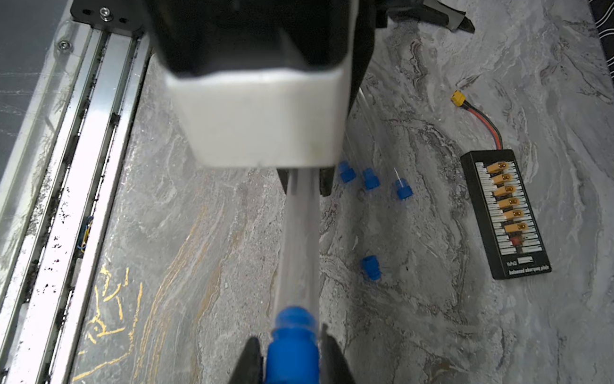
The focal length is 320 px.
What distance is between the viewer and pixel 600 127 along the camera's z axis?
518 millimetres

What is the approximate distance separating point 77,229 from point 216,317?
14.1 cm

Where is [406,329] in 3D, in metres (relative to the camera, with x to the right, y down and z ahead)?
(0.101, 0.130, 0.335)

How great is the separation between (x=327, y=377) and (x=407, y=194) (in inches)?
12.06

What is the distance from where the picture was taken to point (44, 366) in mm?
245

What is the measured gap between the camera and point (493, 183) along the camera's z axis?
0.396 metres

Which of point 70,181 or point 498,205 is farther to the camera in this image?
point 498,205

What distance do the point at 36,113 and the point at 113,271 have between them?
6.16 inches

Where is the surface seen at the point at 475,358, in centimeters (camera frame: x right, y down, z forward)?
(17.7, 16.3, 34.9)

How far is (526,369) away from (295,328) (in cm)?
39.3

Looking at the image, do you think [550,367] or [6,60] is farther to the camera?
[550,367]

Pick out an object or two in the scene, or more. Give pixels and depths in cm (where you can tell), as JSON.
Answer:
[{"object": "clear tube", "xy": [299, 242]}, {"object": "table", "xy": [494, 365], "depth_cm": 35.3}, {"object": "blue stopper", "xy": [293, 365], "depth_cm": 8.3}]

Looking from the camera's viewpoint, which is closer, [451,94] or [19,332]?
[19,332]

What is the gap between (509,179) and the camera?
398 mm

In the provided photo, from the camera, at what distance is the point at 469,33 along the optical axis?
487mm

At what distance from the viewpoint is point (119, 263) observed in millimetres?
276

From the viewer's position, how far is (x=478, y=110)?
44.9 centimetres

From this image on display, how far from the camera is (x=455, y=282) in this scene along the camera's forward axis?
366mm
